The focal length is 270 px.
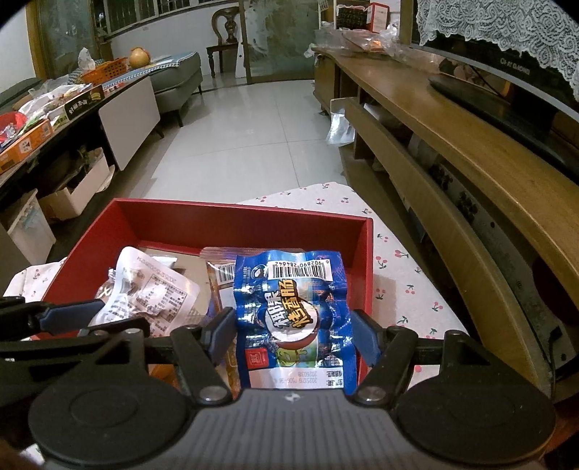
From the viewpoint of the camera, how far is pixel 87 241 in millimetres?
229

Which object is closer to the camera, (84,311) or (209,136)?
(84,311)

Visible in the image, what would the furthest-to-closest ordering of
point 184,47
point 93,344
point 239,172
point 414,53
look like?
1. point 184,47
2. point 239,172
3. point 414,53
4. point 93,344

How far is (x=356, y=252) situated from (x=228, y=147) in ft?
3.478

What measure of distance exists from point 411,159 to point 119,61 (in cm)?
174.4

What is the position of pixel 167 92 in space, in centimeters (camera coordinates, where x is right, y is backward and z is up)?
(-67.1, -117.3, 86.6)

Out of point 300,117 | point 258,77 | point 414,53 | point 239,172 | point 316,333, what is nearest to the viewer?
point 316,333

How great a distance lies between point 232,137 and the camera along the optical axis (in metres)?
1.202

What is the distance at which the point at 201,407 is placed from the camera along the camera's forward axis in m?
0.051

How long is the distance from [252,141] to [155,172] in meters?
0.458

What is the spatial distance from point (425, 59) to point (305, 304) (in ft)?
2.820

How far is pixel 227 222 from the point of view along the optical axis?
25.5 centimetres

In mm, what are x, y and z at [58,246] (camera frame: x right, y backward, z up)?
(-659, -555, 12)

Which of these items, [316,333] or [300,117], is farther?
[300,117]

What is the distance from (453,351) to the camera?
0.069 metres

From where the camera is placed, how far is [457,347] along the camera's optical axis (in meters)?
0.071

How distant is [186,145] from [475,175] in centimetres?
128.4

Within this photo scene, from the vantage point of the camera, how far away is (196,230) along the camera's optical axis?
0.893 ft

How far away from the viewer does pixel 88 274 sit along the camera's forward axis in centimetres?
23.2

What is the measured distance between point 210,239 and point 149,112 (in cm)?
123.1

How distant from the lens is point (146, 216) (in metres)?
0.274

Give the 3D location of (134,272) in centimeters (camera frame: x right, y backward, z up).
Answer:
(-10.9, -16.5, -1.5)

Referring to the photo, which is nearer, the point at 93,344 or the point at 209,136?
the point at 93,344
